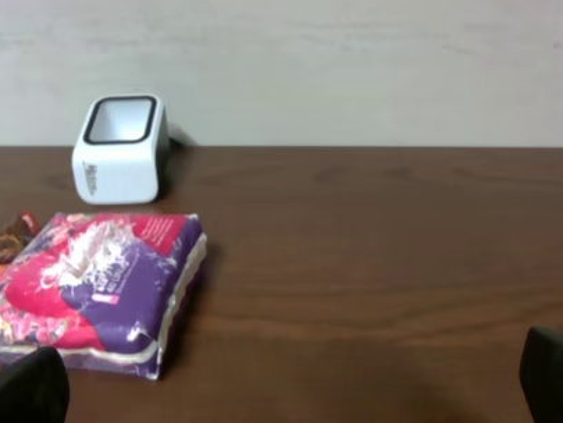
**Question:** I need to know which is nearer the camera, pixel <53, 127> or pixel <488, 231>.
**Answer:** pixel <488, 231>

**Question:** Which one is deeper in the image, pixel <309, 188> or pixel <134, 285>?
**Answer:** pixel <309, 188>

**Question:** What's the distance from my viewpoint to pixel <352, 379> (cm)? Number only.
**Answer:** 29.0

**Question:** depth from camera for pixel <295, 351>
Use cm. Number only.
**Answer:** 31.1

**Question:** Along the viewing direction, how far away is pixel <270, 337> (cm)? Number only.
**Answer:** 32.3

